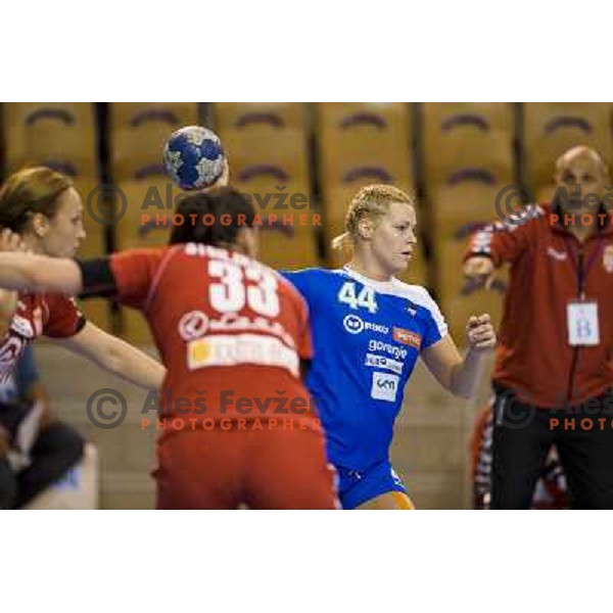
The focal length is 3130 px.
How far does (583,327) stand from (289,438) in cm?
443

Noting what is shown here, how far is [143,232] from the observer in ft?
53.1

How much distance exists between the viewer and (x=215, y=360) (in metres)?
8.48

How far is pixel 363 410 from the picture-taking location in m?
10.2

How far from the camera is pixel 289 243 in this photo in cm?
1636

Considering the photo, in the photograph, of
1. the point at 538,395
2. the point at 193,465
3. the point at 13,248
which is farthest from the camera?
the point at 538,395

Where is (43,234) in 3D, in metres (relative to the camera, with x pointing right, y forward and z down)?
(-0.86, 10.20, -0.23)

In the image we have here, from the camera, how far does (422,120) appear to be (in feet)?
57.2

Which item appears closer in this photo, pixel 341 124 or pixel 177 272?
pixel 177 272

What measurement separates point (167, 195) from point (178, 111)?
1.49 feet

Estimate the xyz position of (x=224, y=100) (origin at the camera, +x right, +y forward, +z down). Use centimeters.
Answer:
(-40, 1519, -100)

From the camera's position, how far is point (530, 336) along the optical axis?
12710 mm

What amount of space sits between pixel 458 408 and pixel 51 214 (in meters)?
6.16

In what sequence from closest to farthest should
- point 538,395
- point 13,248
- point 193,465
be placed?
point 193,465 → point 13,248 → point 538,395

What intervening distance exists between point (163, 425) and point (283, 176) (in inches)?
329

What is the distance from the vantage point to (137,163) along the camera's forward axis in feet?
55.1

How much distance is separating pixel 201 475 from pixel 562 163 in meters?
5.06

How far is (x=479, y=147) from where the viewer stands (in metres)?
17.3

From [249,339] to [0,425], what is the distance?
691 cm

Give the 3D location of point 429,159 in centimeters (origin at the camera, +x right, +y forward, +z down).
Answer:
(68, 1738, -81)

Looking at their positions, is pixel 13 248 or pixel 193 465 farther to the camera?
pixel 13 248

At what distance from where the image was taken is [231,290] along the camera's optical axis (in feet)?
28.1

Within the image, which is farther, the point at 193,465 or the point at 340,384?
the point at 340,384
